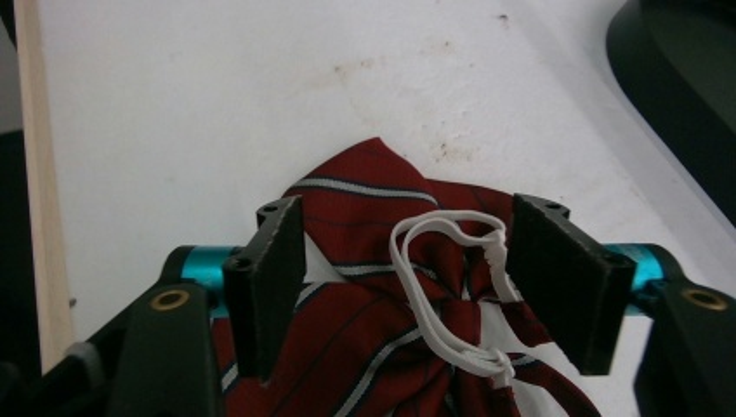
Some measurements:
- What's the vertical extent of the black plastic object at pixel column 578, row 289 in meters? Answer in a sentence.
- It's 0.081 meters tall.
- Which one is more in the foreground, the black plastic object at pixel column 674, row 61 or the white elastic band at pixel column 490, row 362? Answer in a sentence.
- The white elastic band is closer to the camera.
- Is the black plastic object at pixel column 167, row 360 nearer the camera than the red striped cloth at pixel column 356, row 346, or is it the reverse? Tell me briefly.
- Looks like the black plastic object.
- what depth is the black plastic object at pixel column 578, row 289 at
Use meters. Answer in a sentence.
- That's 0.095 meters.
